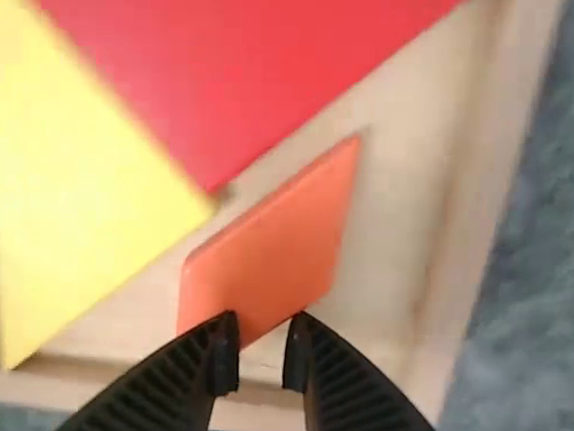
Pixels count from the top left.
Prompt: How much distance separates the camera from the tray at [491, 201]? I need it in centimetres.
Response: I'd estimate 11.9 cm.

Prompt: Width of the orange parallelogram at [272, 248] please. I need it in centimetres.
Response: Best guess: 2.7 cm.

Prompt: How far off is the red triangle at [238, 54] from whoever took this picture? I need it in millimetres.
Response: Approximately 102 mm.

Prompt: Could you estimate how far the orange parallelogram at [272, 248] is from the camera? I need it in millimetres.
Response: Depth: 117 mm.

